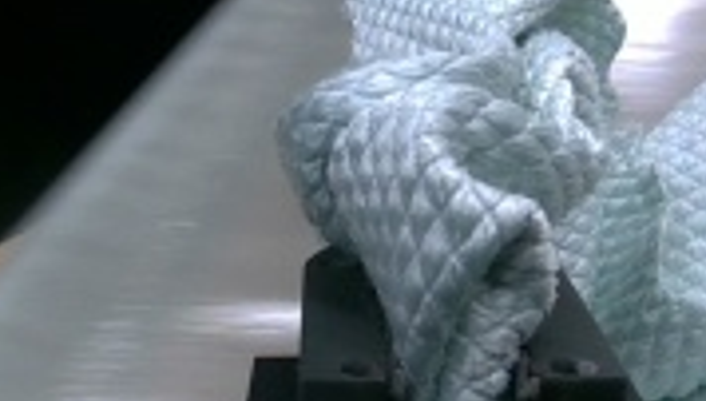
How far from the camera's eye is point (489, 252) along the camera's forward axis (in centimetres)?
7.8

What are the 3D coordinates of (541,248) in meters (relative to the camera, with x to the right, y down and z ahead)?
(0.018, 0.005, 0.081)

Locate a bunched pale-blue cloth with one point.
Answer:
[509, 188]

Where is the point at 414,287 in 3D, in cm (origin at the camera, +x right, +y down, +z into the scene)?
(0.6, 0.8, 8.2)

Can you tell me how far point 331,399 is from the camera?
0.075 m

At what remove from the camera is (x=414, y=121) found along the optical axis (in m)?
0.090

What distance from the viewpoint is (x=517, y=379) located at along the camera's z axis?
79mm

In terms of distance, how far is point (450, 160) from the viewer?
0.086 meters

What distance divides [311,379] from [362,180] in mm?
24

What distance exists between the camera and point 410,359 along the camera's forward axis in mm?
81

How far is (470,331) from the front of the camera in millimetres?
80

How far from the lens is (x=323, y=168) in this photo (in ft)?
0.330
